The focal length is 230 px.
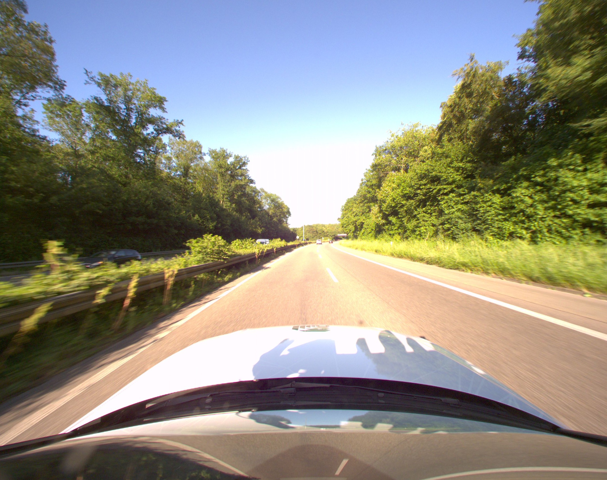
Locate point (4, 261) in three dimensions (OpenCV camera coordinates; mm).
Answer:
(-20946, 1553, 15663)

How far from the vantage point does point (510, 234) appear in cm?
1314

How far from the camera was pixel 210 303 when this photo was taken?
564 cm

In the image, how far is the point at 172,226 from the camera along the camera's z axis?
32.3m

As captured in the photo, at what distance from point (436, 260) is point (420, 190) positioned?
1128cm

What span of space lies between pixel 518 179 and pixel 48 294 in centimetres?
1816

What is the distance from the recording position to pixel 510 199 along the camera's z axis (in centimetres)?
1279

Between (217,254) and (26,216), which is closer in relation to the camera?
(217,254)

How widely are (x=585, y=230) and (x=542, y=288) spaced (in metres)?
5.19

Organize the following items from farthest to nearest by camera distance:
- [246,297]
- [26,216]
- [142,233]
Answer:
[142,233]
[26,216]
[246,297]

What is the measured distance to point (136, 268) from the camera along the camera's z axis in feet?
17.4

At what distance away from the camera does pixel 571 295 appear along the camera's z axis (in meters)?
6.26

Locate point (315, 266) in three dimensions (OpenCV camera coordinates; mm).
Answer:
(471, 1641, 13775)

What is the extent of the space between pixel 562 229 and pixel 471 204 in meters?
6.28

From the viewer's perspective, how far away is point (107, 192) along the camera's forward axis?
25681mm

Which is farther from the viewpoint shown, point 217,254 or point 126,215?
point 126,215

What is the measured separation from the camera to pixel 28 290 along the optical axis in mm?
3220

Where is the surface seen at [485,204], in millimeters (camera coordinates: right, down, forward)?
(11236, -2098, 14337)

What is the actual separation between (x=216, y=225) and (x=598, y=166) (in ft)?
158

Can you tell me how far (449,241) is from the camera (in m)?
18.5

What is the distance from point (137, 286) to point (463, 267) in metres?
13.1

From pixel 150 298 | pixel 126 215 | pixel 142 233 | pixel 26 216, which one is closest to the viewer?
pixel 150 298

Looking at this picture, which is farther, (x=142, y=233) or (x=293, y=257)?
(x=142, y=233)
